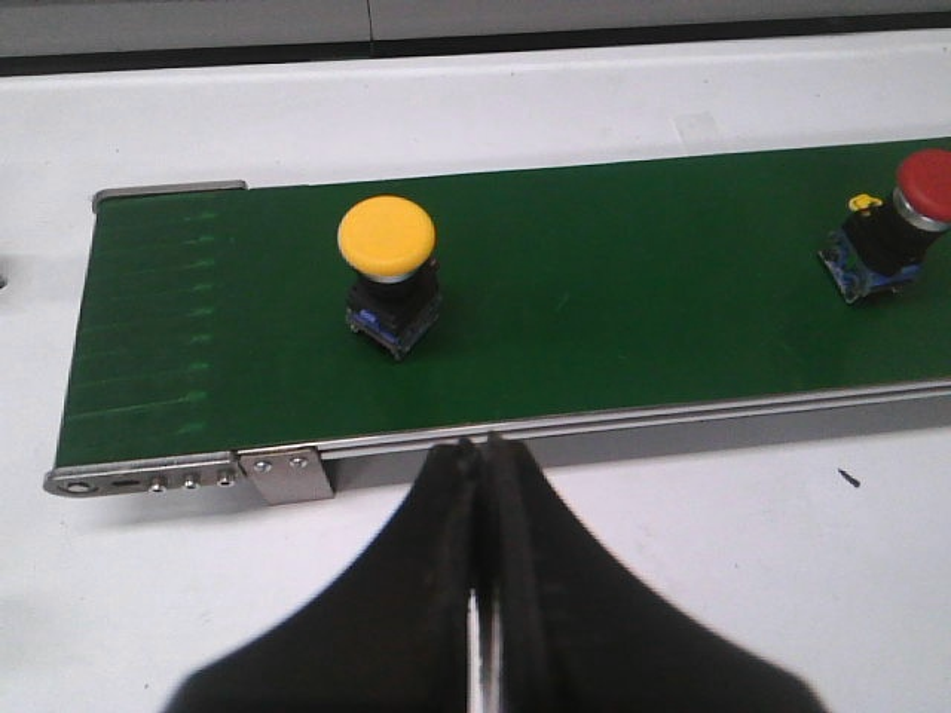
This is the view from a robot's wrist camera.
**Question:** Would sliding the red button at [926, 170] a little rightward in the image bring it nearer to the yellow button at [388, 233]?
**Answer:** No.

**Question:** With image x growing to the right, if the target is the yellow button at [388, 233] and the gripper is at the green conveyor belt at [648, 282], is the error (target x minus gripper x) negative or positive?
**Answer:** Negative.

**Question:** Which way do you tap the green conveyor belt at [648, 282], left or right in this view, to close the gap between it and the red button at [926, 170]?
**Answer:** Right.

